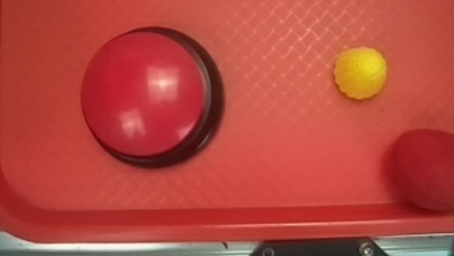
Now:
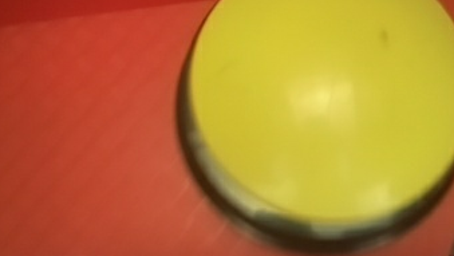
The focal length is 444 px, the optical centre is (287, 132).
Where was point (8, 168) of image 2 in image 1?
out of view
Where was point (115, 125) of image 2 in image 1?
out of view
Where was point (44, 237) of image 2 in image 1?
out of view
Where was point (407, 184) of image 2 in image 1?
out of view
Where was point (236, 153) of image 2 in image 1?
out of view
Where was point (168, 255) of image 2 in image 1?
out of view
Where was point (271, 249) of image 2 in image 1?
out of view
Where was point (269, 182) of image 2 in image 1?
out of view
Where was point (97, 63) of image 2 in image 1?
out of view
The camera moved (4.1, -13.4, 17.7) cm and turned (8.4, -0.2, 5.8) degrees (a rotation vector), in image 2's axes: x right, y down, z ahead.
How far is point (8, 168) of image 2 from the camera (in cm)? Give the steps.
Match in image 1: out of view, so can't triangulate
Estimated depth ≈ 13.7 cm
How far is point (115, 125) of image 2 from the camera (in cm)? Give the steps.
Match in image 1: out of view, so can't triangulate
Estimated depth ≈ 14.0 cm
